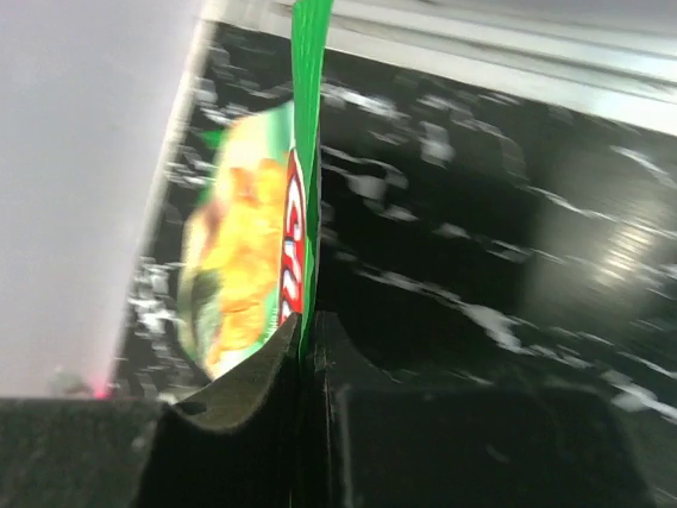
Question: I'm trying to figure out how much farther back pixel (108, 271) is than pixel (415, 7). Any idea? Reply in plain English.
Answer: Roughly 132 millimetres.

Question: From where this photo was taken, how far away is pixel (116, 276)? Reply in plain English.
Answer: I'd say 432 millimetres.

Question: Pixel (124, 324) vs pixel (4, 349): how much deeper into the scene is the first? Reply in plain English.
Answer: Pixel (124, 324) is 62 millimetres farther back.

Question: Give me the direct distance from pixel (415, 7) to pixel (116, 276). Reply in plain English.
Answer: It's about 338 millimetres.

Question: What is the depth value of pixel (466, 239)? Reply in plain English.
Answer: Its depth is about 258 millimetres.

Question: What's the z-distance of pixel (149, 250) from the camera? Reply in plain English.
Answer: About 430 millimetres from the camera.

